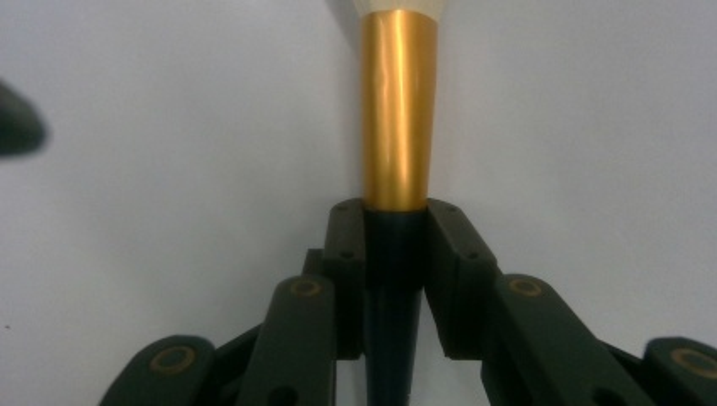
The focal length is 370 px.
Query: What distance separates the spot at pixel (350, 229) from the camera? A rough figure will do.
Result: 78 millimetres
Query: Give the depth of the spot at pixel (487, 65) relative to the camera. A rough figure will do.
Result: 103 millimetres
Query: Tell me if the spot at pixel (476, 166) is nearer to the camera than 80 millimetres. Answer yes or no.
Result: no
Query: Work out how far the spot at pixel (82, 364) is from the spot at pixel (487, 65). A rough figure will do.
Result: 155 millimetres
